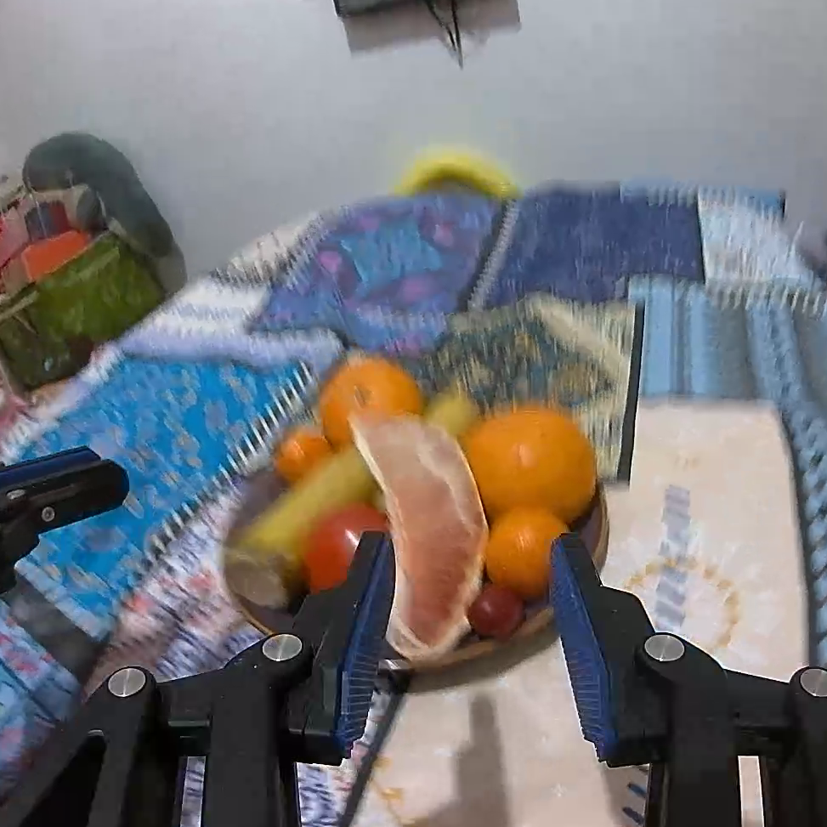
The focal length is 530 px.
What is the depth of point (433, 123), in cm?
112.8
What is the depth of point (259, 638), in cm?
22.3
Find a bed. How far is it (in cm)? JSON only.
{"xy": [705, 471], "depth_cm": 25.7}
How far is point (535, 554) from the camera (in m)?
0.197
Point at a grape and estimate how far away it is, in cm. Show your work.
Pixel: (496, 609)
Endpoints: (482, 637), (511, 591)
Span in pixels = √((511 - 482)² + (637 - 591)²) = 54 px
True span ≈ 2.1 cm
Depth = focal length · true span / span in pixels = 530 · 2.1 / 54 = 20.6 cm
